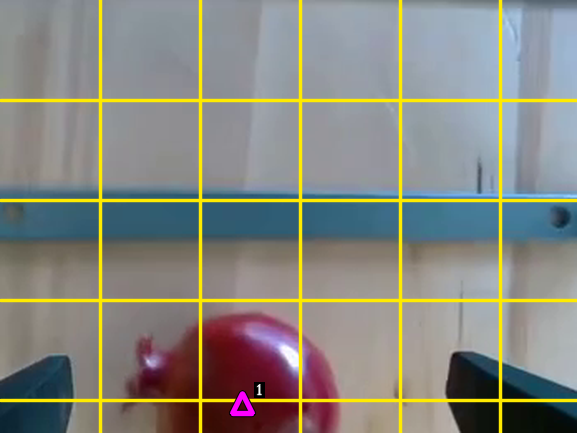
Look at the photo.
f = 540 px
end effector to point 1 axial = 0.8 cm.
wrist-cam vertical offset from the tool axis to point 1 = 1.3 cm down.
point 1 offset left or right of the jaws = 0.5 cm to the left.
